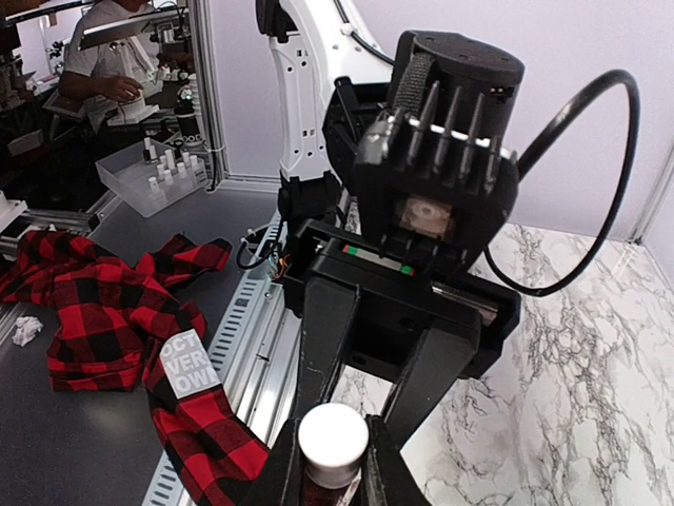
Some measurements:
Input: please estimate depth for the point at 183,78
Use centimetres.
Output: About 105.1 cm.
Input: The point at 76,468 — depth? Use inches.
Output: About 11.8 in.
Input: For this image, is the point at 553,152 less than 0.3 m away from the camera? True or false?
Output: False
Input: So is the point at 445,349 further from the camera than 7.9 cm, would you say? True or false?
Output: True
